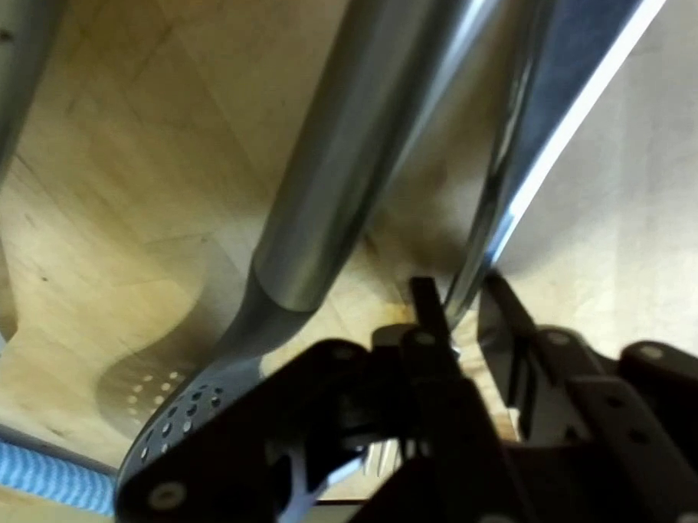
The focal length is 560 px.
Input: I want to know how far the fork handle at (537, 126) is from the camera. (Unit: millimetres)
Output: ~122 mm
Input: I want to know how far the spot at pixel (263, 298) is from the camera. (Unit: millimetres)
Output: ~139 mm
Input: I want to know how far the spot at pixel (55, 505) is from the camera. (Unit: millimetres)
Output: ~409 mm
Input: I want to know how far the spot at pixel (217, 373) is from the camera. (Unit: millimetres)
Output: ~196 mm
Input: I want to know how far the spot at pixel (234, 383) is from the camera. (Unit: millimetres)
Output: ~212 mm
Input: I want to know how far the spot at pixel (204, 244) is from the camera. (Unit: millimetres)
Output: ~169 mm
